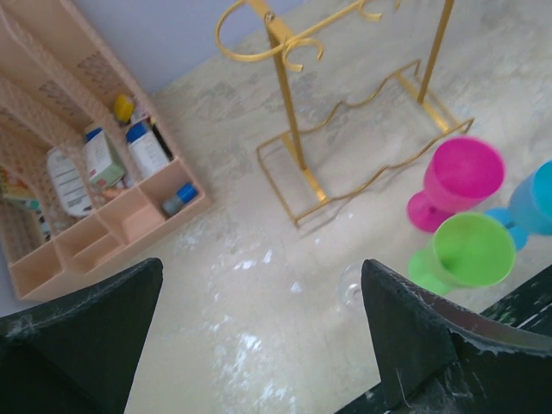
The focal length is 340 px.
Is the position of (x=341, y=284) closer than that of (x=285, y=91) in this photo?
No

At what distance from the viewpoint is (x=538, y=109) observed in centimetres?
57.8

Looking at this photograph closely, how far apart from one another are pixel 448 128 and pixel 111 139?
0.601 metres

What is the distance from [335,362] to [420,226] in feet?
0.828

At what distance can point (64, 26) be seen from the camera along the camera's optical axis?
21.12 inches

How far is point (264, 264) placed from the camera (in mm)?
567

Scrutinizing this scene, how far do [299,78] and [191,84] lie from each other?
0.235 m

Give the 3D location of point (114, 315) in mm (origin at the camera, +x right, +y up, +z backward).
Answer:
(-52, -33, -105)

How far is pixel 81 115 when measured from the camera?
680 mm

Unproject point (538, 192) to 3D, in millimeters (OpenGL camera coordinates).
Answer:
(333, 22, -427)

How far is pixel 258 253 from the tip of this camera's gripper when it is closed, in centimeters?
43.0

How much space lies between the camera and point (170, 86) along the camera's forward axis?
2.385 feet

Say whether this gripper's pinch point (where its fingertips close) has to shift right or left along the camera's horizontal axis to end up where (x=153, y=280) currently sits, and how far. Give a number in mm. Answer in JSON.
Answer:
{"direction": "left", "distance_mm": 44}

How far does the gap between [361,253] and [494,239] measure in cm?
20.4

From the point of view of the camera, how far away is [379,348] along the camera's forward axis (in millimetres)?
121

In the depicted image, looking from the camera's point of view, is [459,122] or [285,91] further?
[459,122]

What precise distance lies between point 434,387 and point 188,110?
704mm

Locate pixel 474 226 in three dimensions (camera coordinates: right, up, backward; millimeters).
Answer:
(231, -19, -395)

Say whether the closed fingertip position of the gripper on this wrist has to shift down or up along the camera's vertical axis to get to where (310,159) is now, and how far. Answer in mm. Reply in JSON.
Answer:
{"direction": "up", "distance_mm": 118}

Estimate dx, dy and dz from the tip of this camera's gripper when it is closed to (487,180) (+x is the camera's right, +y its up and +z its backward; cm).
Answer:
(26.8, 6.1, -26.8)

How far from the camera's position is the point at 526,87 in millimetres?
595

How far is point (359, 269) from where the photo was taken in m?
0.540

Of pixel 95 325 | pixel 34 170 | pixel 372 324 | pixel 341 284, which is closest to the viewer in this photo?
pixel 95 325

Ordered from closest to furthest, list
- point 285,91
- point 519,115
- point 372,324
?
1. point 372,324
2. point 285,91
3. point 519,115

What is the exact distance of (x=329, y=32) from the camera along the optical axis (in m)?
0.705

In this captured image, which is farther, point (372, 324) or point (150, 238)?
point (150, 238)

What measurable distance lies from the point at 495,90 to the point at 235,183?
1.651 feet
